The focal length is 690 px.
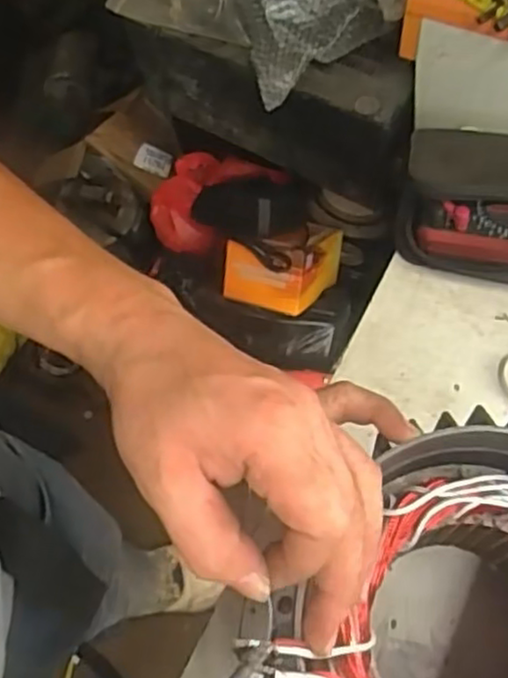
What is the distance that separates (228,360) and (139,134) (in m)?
0.890

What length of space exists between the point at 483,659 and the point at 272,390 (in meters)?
0.289

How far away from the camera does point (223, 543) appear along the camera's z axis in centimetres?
27.1

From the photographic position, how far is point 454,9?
0.542 meters

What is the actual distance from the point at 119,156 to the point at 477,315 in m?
0.728

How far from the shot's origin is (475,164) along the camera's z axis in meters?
0.534

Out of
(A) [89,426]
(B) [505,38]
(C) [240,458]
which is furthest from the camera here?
(A) [89,426]

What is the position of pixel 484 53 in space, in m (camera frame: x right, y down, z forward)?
(0.197, -0.243, 0.558)

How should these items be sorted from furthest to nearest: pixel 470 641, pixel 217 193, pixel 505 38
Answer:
pixel 217 193
pixel 505 38
pixel 470 641

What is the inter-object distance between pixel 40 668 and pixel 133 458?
0.258 m

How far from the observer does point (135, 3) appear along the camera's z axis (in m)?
0.730

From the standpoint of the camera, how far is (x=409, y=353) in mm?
540

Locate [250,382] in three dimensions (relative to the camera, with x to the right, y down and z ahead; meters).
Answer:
(-0.001, 0.016, 0.272)

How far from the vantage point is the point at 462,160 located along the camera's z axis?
0.537 metres

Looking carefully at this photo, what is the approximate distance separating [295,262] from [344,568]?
22.34 inches

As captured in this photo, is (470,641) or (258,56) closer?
(470,641)

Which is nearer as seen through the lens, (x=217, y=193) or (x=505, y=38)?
(x=505, y=38)

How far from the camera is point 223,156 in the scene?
3.031 ft

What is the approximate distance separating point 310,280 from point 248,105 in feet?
0.748

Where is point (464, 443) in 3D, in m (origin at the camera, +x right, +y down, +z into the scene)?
(0.097, 0.047, 0.322)

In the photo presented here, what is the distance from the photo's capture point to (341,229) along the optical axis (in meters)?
0.920

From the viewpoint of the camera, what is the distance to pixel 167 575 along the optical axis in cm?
117.4
